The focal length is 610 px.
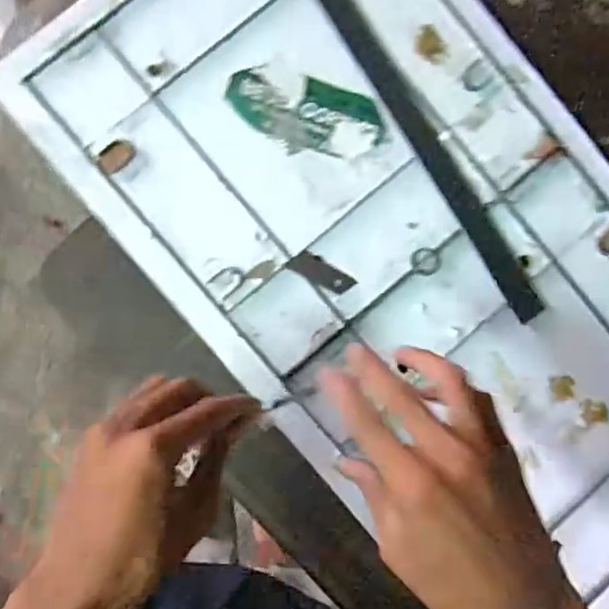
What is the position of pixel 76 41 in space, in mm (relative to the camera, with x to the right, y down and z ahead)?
(-166, -194, 482)

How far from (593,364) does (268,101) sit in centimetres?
32.7

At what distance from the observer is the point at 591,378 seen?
46.2 cm

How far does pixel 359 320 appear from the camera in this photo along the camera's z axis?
47.0 centimetres

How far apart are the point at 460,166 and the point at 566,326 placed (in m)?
0.152

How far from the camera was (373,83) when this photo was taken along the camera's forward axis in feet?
1.567

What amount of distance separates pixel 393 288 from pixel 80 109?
26.7cm

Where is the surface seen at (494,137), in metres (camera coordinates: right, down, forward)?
(0.153, -0.132, 0.477)

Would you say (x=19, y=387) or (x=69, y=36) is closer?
(x=69, y=36)

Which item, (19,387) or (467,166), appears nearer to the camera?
(467,166)

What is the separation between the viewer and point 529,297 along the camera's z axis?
18.37 inches

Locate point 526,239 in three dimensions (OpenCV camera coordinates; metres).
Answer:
(0.180, -0.052, 0.475)

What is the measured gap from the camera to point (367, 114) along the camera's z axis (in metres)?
0.477

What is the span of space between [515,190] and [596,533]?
27.9cm

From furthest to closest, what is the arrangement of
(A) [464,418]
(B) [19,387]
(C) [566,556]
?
(B) [19,387], (C) [566,556], (A) [464,418]

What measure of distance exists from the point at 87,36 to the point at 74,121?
0.066 m

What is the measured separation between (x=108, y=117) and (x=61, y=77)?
1.71 inches

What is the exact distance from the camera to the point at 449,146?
1.564ft

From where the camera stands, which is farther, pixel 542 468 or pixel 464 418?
pixel 542 468

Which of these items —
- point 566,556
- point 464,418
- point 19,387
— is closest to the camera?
point 464,418

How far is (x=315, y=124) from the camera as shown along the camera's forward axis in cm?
47.9

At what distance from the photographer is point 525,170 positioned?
47.6 centimetres

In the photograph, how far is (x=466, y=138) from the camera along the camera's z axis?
1.570 ft
